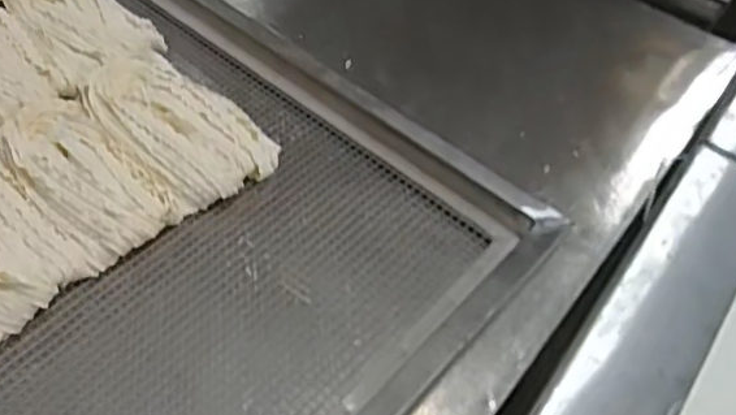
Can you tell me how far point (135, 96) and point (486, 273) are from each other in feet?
0.914

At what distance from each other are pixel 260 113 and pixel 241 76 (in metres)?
0.044

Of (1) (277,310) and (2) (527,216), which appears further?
(2) (527,216)

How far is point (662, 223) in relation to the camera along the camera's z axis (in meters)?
0.575

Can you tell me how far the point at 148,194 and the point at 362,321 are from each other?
161 mm

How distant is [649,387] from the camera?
480 millimetres

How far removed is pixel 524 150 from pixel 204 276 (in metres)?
0.287

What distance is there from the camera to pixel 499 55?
72.7 cm

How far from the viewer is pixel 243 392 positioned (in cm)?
44.2

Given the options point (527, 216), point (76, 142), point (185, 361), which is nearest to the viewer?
point (185, 361)

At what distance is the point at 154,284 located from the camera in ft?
1.529

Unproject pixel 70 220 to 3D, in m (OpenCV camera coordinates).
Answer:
(-0.191, 0.010, 0.454)

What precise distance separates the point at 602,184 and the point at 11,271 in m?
0.436

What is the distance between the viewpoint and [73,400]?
41.0cm

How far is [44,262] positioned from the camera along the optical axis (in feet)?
1.418

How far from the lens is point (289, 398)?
447 millimetres

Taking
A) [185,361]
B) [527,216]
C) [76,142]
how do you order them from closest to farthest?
[185,361] < [76,142] < [527,216]

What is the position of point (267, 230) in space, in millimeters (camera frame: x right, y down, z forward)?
(-71, 17, 514)

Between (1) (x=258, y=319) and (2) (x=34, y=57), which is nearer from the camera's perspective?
(1) (x=258, y=319)

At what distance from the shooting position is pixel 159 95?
54.3 cm

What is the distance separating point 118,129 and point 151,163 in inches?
1.53

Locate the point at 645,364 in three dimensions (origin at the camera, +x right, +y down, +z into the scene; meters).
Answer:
(0.151, 0.088, 0.488)

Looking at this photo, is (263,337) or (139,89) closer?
(263,337)
